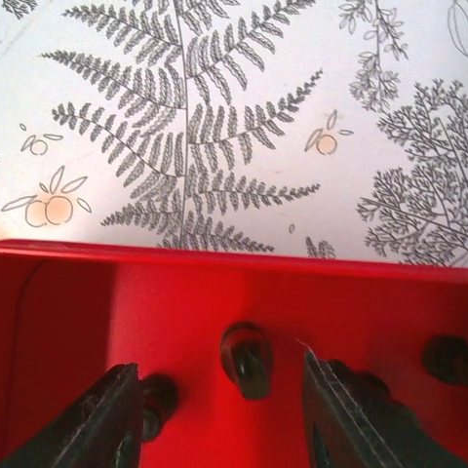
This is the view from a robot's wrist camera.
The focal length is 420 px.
The end effector reaches the floral table covering with its fingertips after moving 2 inches to the right, 2 inches up and 3 inches forward.
From the end effector fingertips to the red tray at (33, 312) it is 3 inches.
